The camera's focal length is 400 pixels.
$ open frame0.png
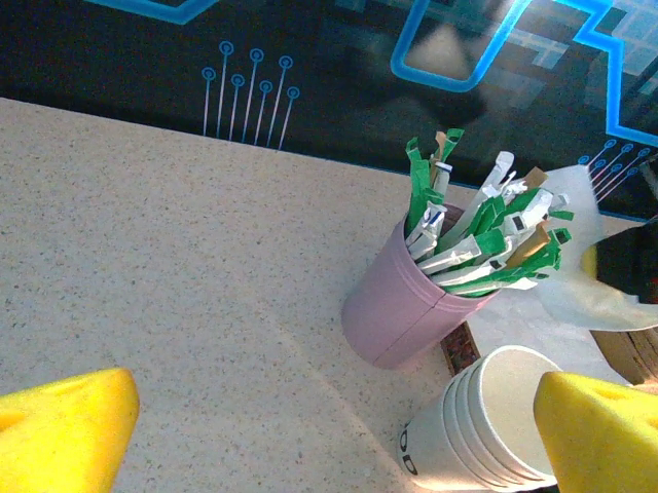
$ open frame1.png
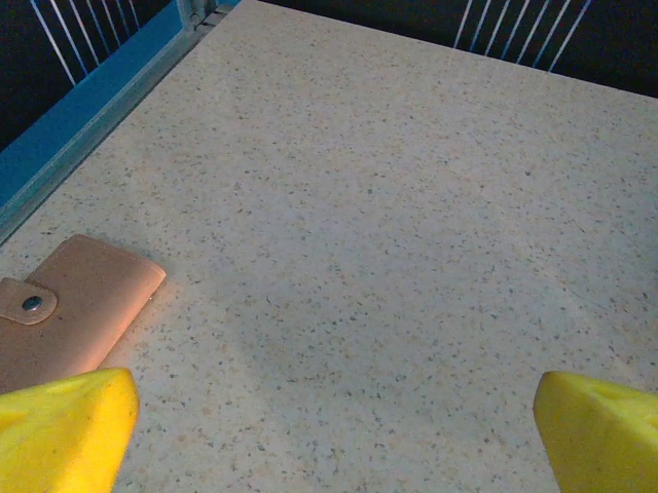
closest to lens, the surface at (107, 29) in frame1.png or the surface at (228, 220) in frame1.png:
surface at (228, 220) in frame1.png
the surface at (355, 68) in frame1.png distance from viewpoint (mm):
412
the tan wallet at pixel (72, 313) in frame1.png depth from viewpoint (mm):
226
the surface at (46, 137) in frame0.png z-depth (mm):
481
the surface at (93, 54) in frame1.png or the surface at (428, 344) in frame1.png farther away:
surface at (93, 54) in frame1.png
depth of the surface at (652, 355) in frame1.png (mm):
257
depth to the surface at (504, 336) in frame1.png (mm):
257
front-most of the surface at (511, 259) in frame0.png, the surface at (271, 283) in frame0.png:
surface at (511, 259) in frame0.png
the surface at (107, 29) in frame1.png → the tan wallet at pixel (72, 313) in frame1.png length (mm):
316
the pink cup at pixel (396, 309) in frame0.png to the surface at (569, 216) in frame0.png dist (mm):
156
